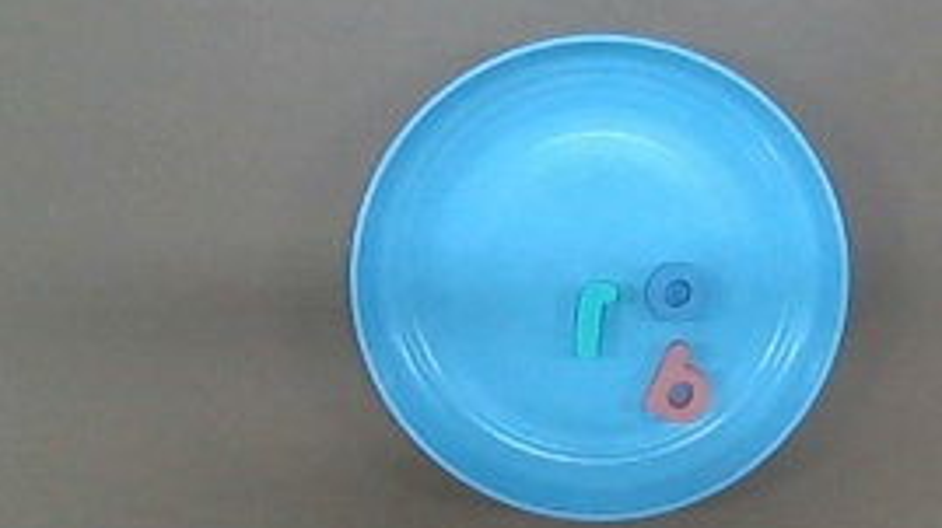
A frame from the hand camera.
(1) Can you estimate how wide the blue plate actually is?
Solution: I'd put it at 19.7 centimeters.
(2) In this picture, how far from the camera is the blue plate?
Solution: Roughly 55.7 centimeters from the viewpoint.
